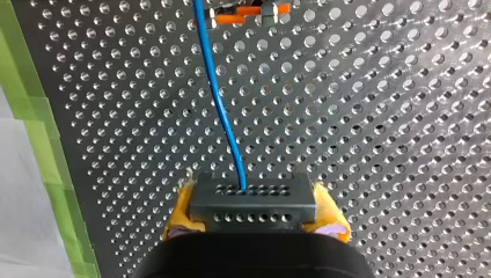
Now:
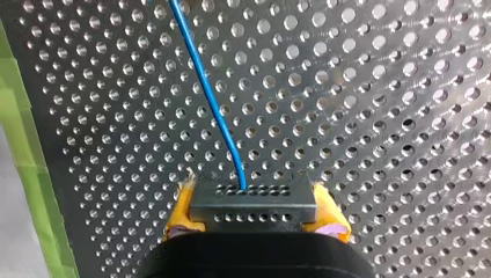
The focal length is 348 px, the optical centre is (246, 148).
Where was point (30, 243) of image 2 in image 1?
[55, 244]
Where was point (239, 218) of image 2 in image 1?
moved
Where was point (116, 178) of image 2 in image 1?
[134, 195]
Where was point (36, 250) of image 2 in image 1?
[60, 250]
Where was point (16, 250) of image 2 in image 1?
[41, 249]
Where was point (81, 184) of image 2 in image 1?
[103, 199]
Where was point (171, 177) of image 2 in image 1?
hidden
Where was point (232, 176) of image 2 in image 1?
hidden
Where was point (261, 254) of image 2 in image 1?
on the gripper
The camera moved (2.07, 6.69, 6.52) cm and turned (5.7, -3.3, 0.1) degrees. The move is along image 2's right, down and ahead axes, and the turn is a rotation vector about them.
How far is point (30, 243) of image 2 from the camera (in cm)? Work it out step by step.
Match in image 1: (55, 244)
Lens distortion: small
With the camera's turn undone = (55, 244) rotated by (-5.7, 3.3, -0.1) degrees = (75, 279)
Parallax in x = 75 − 30 = 45 px
Pixels from centre = 75 − 246 = -171 px
Depth = (focal length × move right − pixels from centre × move ahead) ÷ parallax = (348 × 2.07 − (-171) × 6.52) ÷ 45 = (720.36 − (-1114.92)) ÷ 45 = 1835.28 ÷ 45 = 40.8 cm
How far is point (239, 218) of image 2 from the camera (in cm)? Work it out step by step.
Match in image 1: it moved, so can't triangulate
Depth by eye ≈ 11.5 cm
